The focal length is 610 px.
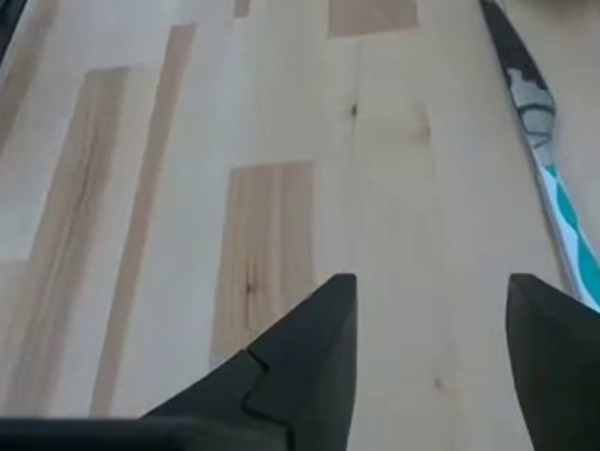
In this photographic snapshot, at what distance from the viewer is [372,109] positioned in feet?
0.89

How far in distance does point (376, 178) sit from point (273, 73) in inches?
3.26

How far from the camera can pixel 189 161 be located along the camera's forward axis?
0.28 metres

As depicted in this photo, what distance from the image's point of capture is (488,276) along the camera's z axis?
0.22 m

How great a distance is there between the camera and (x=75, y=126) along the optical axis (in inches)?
12.20

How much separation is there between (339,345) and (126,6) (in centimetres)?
31.8

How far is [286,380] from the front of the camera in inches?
2.68

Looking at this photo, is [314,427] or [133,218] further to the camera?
[133,218]

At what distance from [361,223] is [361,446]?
0.276ft

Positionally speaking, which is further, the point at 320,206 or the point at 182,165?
the point at 182,165

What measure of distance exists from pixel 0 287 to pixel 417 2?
9.13 inches

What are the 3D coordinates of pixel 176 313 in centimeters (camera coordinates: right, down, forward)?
(-4.7, 3.4, 24.5)

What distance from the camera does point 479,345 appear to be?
209 mm

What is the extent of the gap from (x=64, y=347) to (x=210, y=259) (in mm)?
64

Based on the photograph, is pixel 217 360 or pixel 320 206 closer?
pixel 217 360

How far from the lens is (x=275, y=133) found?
27.8 cm

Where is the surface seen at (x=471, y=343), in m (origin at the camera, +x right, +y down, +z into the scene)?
(0.061, 0.041, 0.210)

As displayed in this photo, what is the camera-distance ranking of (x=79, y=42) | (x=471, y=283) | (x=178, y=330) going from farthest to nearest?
(x=79, y=42)
(x=178, y=330)
(x=471, y=283)

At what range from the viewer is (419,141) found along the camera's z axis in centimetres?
25.7

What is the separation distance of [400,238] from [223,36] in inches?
6.06

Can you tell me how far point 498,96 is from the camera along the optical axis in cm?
25.9

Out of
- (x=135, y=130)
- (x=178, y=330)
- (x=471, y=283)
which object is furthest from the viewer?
(x=135, y=130)

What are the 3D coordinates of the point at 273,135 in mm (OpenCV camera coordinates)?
(-11, -41, 277)
